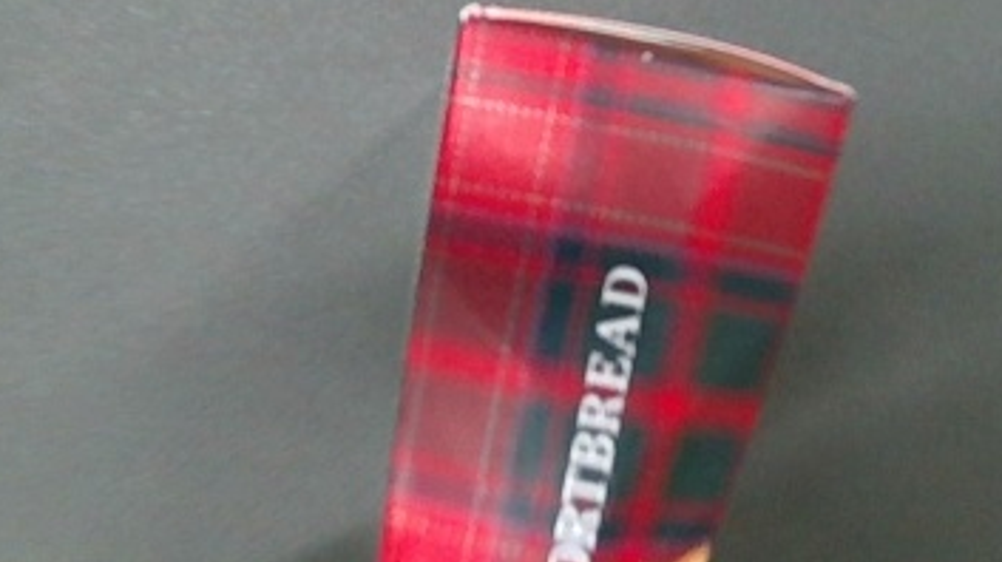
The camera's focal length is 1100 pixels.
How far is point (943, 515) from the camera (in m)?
0.225
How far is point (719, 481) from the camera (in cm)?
12.3
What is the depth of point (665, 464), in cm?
12.0
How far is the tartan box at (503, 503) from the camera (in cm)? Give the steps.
Real span ≈ 3.8 cm
Edges: (388, 485), (713, 537)
Span in pixels = √((713 - 388)² + (537 - 485)²) = 329 px
Depth = focal length · real span / span in pixels = 1100 · 3.8 / 329 = 12.7 cm
